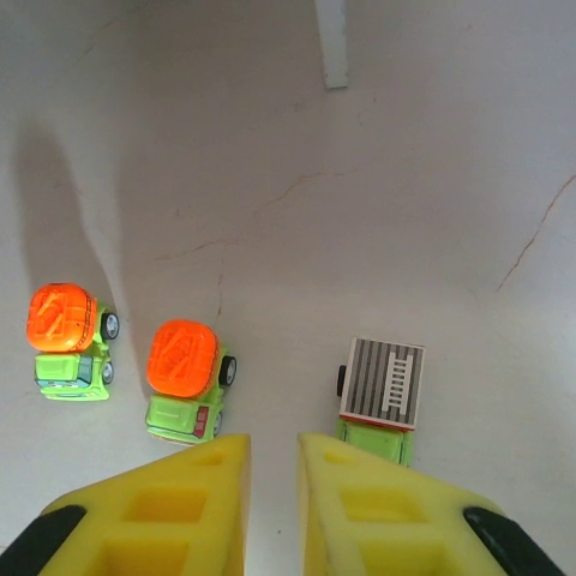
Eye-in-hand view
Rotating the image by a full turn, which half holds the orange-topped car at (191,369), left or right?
left
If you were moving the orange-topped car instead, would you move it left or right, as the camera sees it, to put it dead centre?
right
